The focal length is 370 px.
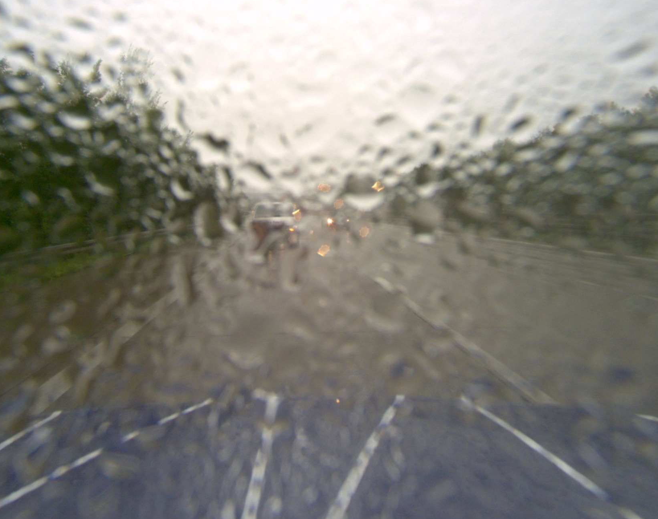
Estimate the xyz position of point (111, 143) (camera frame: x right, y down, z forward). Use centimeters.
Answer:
(-1197, -629, 1794)

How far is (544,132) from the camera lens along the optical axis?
185 feet

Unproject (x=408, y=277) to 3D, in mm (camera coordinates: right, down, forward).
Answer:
(1646, 350, 8450)

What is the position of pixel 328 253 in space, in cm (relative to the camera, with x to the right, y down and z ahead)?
(-14, -26, 1300)

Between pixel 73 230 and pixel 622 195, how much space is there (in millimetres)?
49997

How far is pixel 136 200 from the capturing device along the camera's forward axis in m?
24.0

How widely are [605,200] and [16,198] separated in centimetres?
5258

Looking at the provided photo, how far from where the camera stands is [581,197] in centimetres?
4728

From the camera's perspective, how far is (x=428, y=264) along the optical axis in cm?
1010

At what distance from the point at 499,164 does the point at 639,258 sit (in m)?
58.6

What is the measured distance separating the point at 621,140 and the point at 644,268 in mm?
47684

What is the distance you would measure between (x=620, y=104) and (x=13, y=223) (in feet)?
204

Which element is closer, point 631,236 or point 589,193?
point 631,236

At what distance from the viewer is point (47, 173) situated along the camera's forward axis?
511 inches

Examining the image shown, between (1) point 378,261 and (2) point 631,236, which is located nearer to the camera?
(1) point 378,261

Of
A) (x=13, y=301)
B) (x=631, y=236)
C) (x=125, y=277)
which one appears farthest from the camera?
(x=631, y=236)

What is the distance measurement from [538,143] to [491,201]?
474 inches

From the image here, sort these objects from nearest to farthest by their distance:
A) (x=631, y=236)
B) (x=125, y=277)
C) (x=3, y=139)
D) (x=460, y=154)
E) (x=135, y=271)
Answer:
(x=125, y=277) < (x=135, y=271) < (x=3, y=139) < (x=631, y=236) < (x=460, y=154)

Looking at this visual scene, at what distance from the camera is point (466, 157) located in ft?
254

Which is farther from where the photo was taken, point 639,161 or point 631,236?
point 639,161

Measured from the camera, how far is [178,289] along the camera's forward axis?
25.5 feet

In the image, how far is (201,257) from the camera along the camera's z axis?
42.6ft

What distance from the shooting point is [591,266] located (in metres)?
9.67
